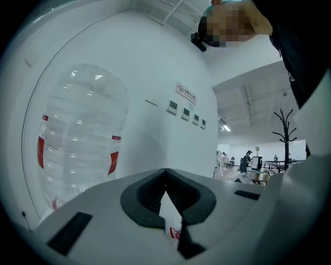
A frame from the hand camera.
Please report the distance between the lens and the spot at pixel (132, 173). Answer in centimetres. The depth is 35.1 centimetres.
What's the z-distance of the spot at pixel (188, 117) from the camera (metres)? Roughly 0.611 metres.
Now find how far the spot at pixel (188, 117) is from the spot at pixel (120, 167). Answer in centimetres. approx 57.2 centimetres
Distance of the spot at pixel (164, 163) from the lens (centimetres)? 45.6 centimetres, roughly.
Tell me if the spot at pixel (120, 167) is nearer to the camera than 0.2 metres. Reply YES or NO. NO
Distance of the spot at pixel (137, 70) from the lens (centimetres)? I'd estimate 41.0 centimetres.
